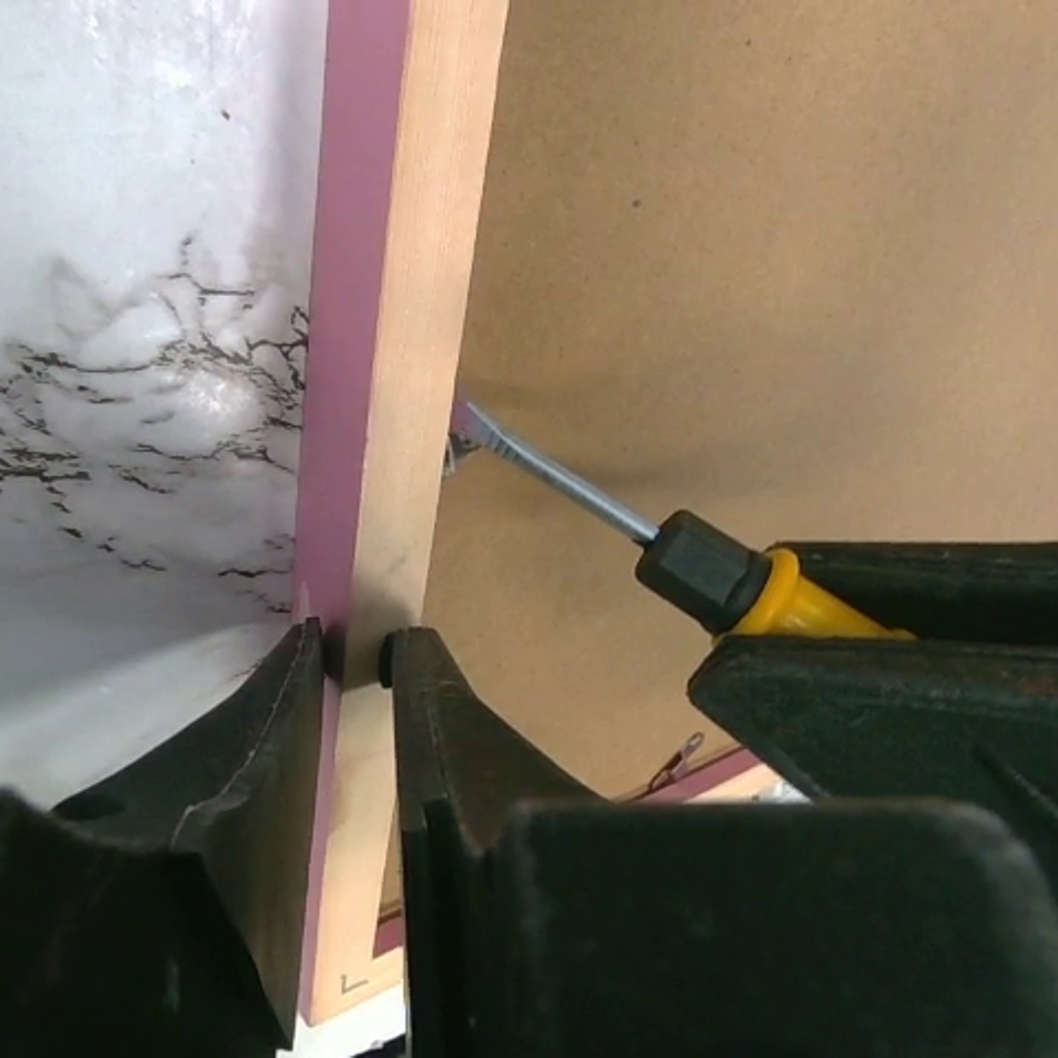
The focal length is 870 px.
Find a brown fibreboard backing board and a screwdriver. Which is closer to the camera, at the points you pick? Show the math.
Brown fibreboard backing board: pixel (785, 298), depth ~ 18.3 cm
Screwdriver: pixel (737, 589), depth ~ 12.9 cm
Compare the depths: 12.9 < 18.3
Closer: screwdriver
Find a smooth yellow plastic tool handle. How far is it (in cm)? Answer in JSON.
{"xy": [790, 607], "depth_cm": 12.5}
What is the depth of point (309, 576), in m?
0.151
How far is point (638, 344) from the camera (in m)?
0.164
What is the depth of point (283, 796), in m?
0.084
